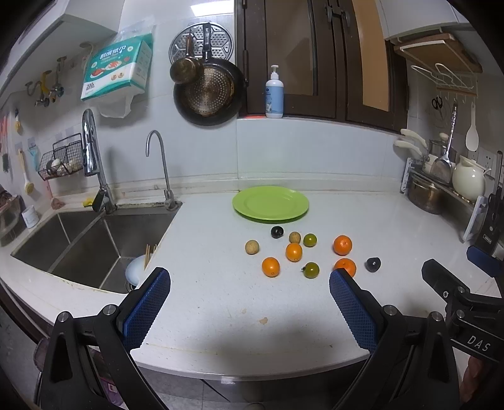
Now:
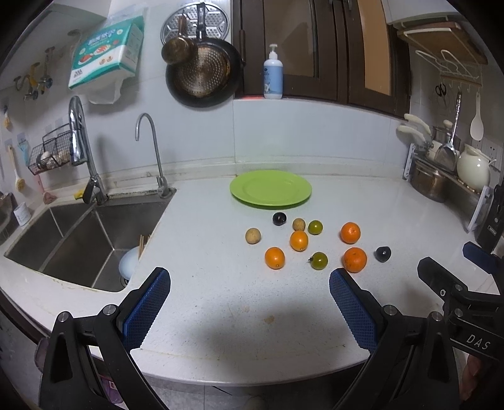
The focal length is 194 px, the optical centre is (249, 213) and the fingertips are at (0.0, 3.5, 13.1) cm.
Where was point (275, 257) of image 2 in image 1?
[271, 266]
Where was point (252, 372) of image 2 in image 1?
[246, 366]
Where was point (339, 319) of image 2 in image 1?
[328, 321]
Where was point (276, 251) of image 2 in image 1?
[272, 261]
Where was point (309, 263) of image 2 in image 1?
[302, 272]
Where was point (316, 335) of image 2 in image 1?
[306, 335]
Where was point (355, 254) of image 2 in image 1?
[344, 263]
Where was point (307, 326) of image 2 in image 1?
[297, 327]
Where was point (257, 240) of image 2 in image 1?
[255, 251]
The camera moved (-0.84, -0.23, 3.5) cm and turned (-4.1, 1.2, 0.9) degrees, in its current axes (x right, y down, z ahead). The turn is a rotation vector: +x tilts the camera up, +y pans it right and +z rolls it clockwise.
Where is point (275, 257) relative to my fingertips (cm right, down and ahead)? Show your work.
Same point in image 1: (271, 266)
Lens distortion: small
With the camera's turn undone = (271, 266) rotated by (4.1, -1.2, -0.9) degrees = (267, 251)
Parallax in x = 267 − 275 = -8 px, too small to triangulate
Estimated depth ≈ 28.5 cm
Right of the camera ≈ 3.9 cm
Down from the camera ≈ 6.6 cm
From the fingertips = (right, down, depth) − fingertips = (3.9, 6.6, 28.5) − (0.0, 3.5, 13.1) = (3.9, 3.1, 15.4) cm
Between the fingers? no
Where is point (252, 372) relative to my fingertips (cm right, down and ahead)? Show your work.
Same point in image 1: (246, 366)
Lens distortion: too large to triangulate
Estimated depth ≈ 16.0 cm
Right of the camera ≈ 0.3 cm
Down from the camera ≈ 17.5 cm
From the fingertips = (right, down, depth) − fingertips = (0.3, 17.5, 16.0) − (0.0, 3.5, 13.1) = (0.3, 14.0, 2.9) cm
Between the fingers? no
